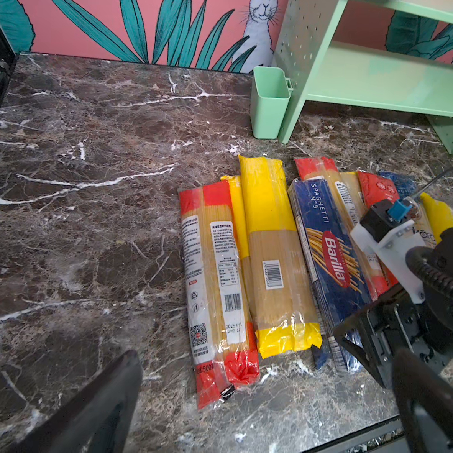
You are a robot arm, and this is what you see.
Query: Forward gap along the approach axis between gripper tips and the Barilla pack at pixel column 339, row 286 in millimeters? Leave out the unit.
Result: 214
Query: Which side would I find the Barilla pack at pixel column 339, row 286 on relative to my fingers, left or right?
Result: right
